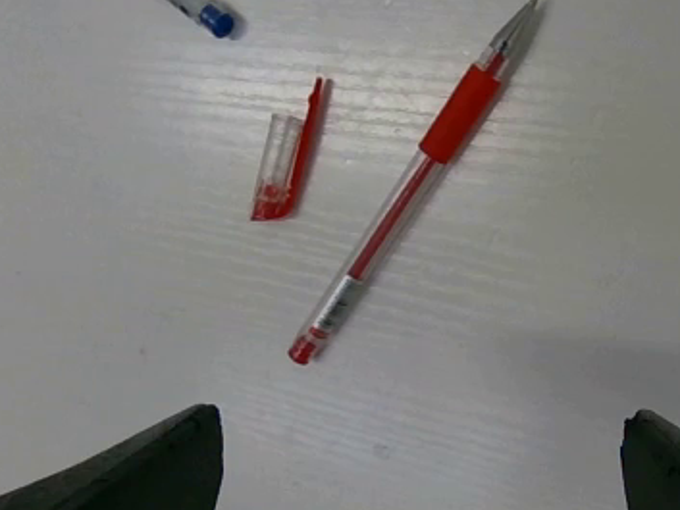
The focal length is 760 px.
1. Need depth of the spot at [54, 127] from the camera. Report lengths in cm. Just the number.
29.3
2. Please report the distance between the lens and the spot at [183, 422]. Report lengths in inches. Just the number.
5.3
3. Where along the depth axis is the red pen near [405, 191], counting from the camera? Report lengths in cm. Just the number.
23.7
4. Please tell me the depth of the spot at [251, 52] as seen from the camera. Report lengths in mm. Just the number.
256
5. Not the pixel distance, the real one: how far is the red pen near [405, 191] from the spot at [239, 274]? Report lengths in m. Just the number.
0.069
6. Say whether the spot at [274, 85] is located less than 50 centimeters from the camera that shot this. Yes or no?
yes
